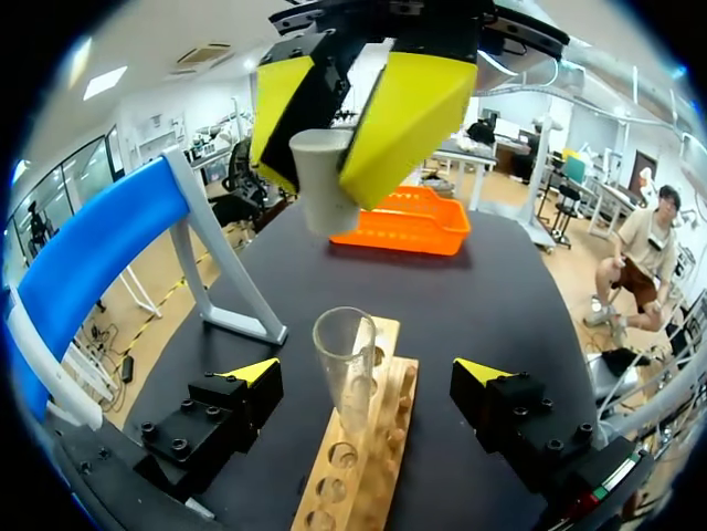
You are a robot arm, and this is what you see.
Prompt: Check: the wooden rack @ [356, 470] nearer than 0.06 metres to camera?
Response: No

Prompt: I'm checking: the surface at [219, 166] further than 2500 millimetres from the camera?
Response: Yes

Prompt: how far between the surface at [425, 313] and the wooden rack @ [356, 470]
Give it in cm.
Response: I get 25.3 centimetres.

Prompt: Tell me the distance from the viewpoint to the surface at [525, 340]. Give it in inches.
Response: Roughly 11.4 inches from the viewpoint.

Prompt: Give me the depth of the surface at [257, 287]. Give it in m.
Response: 0.390 metres, roughly.

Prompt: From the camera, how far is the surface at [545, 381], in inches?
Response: It's about 9.2 inches away.

